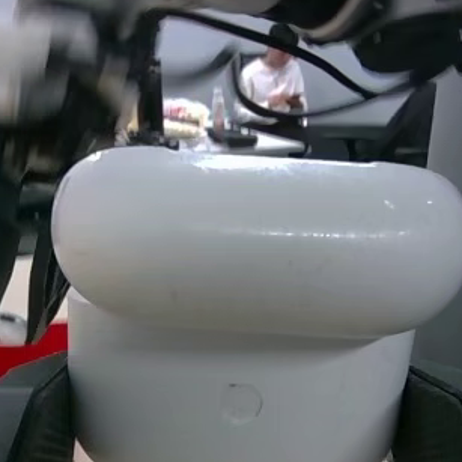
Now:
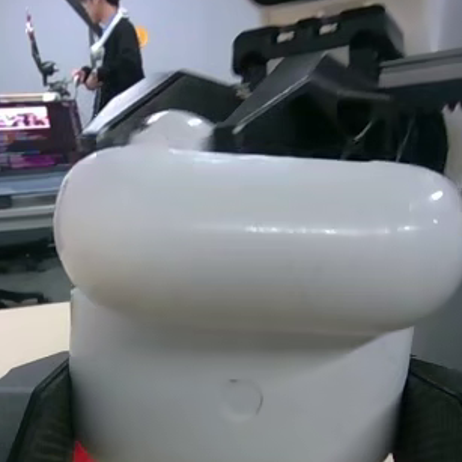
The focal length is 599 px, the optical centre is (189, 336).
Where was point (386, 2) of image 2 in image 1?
out of view
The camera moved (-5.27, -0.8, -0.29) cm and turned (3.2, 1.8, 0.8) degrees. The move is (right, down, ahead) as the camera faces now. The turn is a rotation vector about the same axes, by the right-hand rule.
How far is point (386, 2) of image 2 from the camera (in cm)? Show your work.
In image 1: out of view, so can't triangulate
Estimated depth ~ 14.7 cm
